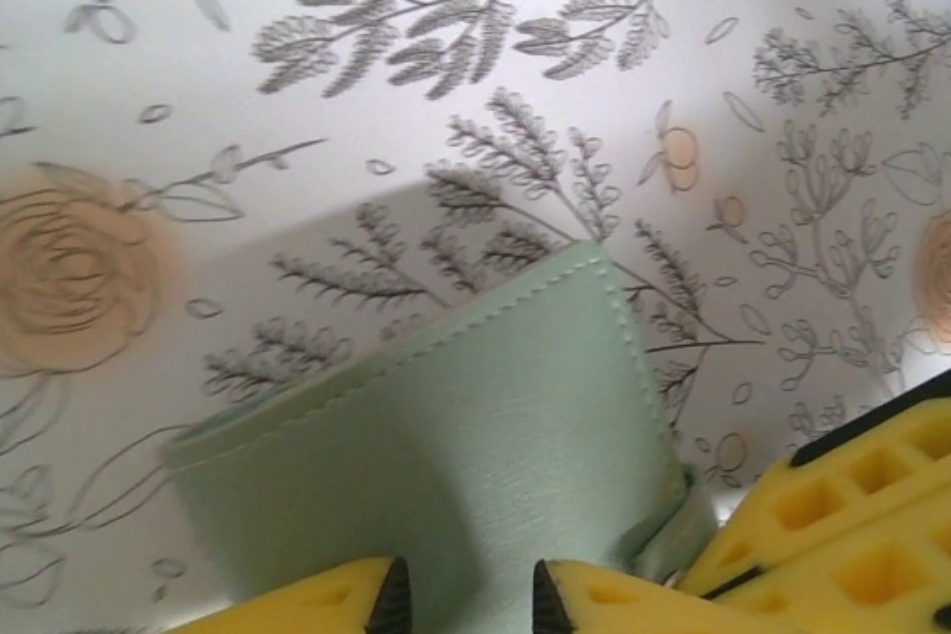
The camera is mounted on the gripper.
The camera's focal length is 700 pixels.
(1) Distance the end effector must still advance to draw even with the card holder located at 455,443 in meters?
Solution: 0.013 metres
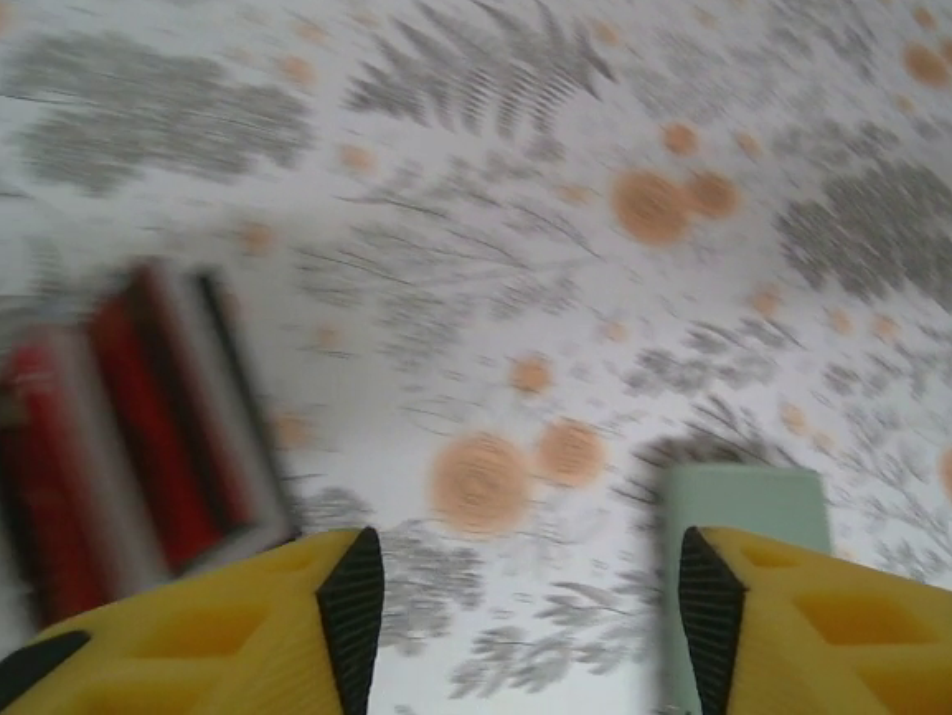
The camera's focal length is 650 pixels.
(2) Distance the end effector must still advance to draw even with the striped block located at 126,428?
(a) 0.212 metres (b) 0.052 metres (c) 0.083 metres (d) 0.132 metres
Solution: c
